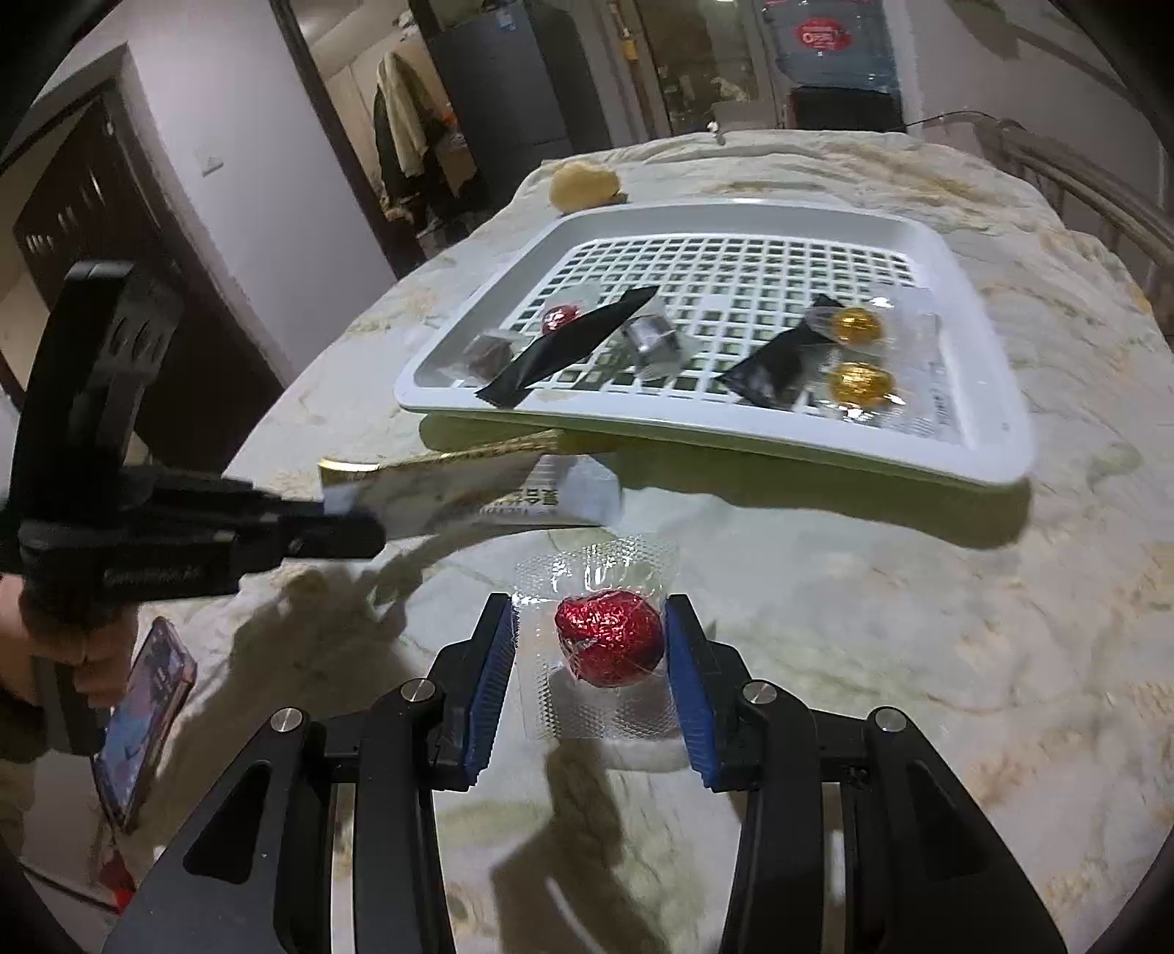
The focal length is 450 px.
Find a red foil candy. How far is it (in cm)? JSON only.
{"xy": [609, 634], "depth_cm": 10.4}
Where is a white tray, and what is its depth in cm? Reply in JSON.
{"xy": [739, 269], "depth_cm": 26.0}
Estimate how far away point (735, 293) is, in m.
0.244
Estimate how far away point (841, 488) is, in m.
0.153
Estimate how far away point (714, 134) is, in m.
0.457
